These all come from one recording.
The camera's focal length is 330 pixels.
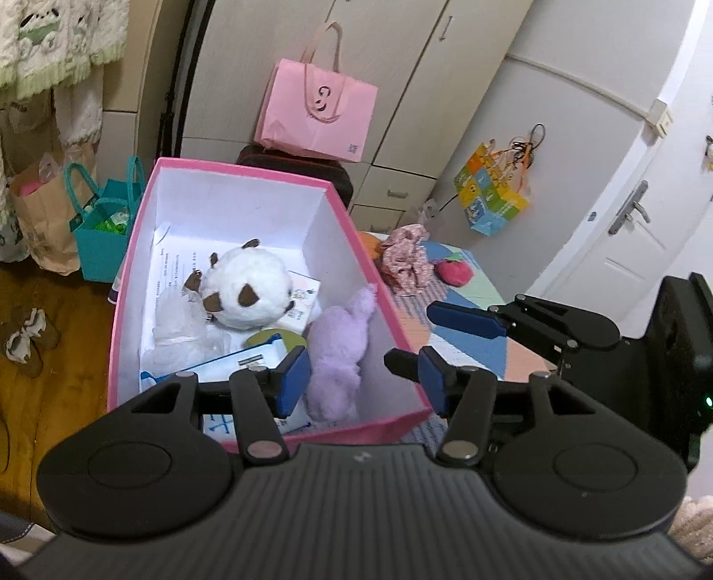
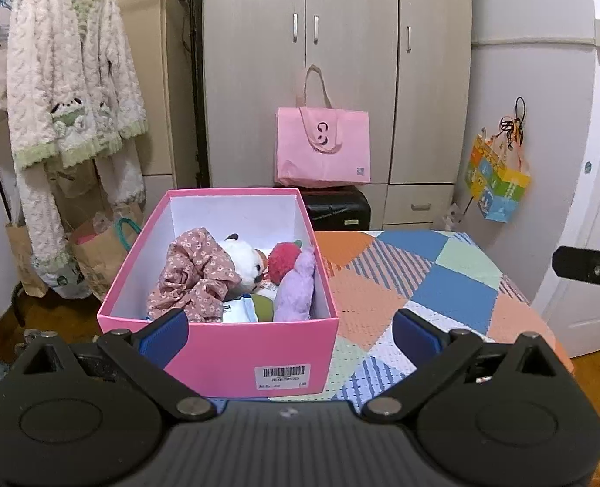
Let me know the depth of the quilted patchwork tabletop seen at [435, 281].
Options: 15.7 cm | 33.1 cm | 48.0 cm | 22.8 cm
48.0 cm
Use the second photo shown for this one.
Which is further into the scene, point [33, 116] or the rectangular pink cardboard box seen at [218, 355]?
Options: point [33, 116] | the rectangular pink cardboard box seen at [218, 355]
point [33, 116]
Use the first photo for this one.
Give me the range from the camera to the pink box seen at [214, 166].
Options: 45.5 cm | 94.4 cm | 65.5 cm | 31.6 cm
31.6 cm
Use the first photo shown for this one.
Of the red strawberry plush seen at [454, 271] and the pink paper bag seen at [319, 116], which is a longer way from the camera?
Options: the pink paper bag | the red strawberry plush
the pink paper bag
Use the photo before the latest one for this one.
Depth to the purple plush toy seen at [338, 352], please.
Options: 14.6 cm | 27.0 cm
27.0 cm
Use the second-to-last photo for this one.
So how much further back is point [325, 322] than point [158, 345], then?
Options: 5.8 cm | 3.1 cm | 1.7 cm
5.8 cm
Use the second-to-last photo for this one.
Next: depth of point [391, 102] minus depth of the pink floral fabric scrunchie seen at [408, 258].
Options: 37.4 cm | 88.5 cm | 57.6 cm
57.6 cm
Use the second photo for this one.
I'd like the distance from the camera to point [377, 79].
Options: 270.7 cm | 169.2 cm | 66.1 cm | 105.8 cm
105.8 cm
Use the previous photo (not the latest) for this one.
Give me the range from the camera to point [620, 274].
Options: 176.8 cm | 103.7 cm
103.7 cm
